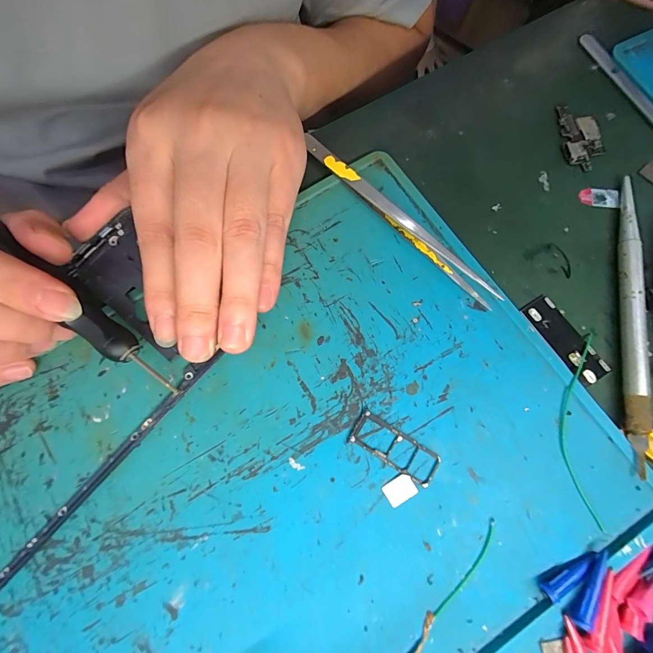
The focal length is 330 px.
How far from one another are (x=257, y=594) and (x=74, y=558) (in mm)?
78

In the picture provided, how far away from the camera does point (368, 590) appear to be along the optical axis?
0.428 feet

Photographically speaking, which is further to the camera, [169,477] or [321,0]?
[321,0]

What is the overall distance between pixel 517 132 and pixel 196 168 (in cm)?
17.5

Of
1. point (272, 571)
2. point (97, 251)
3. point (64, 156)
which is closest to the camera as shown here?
point (272, 571)

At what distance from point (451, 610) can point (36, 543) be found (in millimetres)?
170

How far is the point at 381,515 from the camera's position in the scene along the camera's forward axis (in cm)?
13.7

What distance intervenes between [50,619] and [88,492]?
48 mm

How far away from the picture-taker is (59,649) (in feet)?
0.421

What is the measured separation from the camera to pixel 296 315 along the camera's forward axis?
160mm

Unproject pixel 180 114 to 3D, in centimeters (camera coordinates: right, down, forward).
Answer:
(-5.9, -8.6, 13.2)

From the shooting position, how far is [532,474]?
139mm

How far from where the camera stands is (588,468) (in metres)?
0.138

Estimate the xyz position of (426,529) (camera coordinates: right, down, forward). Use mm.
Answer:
(41, 84, 135)

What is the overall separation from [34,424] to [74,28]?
0.215 metres

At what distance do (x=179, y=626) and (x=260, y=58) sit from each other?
0.261 metres

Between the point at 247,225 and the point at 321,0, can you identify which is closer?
the point at 247,225

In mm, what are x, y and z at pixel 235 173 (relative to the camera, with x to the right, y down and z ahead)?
(-38, -64, 137)

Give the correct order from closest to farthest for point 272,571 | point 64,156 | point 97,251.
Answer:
1. point 272,571
2. point 97,251
3. point 64,156

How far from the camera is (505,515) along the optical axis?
0.135 meters

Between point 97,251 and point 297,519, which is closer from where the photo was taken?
point 297,519

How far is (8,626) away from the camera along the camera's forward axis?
5.13 inches

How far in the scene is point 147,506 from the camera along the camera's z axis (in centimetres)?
14.0
